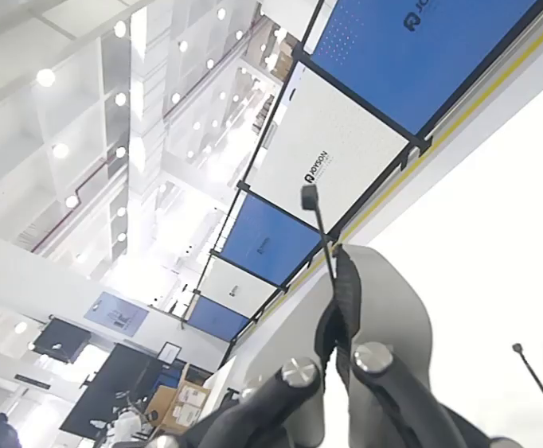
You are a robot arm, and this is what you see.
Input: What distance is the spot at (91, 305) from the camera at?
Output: 5.58 m
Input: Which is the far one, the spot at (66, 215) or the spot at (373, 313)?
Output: the spot at (66, 215)
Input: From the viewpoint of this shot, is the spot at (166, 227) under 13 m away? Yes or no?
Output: yes
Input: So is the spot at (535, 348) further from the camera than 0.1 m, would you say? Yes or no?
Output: yes
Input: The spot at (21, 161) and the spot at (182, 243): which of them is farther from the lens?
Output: the spot at (182, 243)
